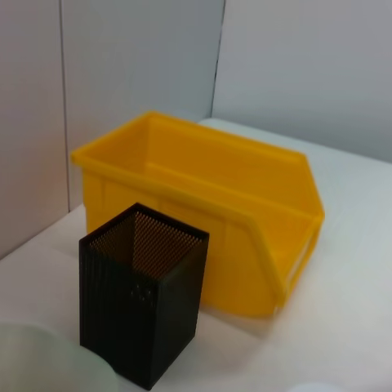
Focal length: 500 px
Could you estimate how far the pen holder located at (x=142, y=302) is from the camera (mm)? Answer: 347
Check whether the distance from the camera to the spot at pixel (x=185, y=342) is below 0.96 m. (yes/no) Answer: Yes.
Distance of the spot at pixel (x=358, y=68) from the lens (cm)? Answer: 83.3
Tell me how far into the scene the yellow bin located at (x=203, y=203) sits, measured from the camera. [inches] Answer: 16.0
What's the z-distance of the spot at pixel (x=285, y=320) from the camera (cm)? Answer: 46.9
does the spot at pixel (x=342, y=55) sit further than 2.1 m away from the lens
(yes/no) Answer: No.
